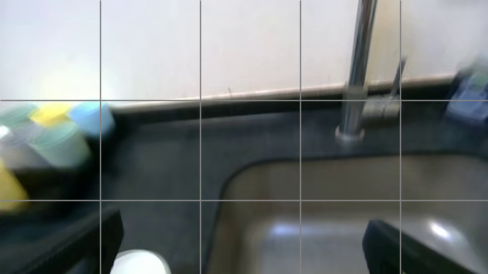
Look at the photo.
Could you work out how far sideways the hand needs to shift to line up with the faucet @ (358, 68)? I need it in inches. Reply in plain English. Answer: Roughly 6.9 inches to the right.
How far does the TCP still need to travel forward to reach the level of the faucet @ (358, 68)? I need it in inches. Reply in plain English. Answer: That'd be 13.0 inches.
